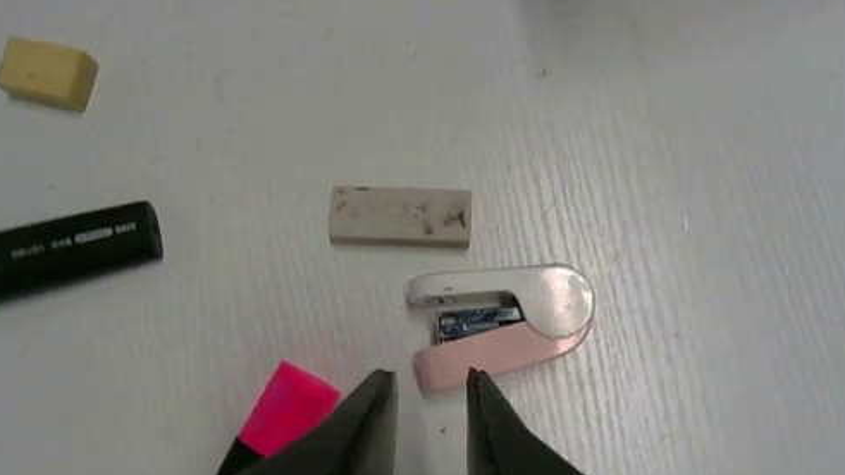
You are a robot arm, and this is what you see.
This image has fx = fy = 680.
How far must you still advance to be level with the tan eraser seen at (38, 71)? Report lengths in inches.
7in
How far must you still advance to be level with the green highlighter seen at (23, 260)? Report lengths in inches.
4in
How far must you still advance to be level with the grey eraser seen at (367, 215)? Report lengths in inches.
4in
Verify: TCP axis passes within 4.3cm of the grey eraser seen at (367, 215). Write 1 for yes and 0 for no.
0
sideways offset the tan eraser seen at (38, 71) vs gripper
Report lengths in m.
left 0.17m
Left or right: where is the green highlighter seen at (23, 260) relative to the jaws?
left
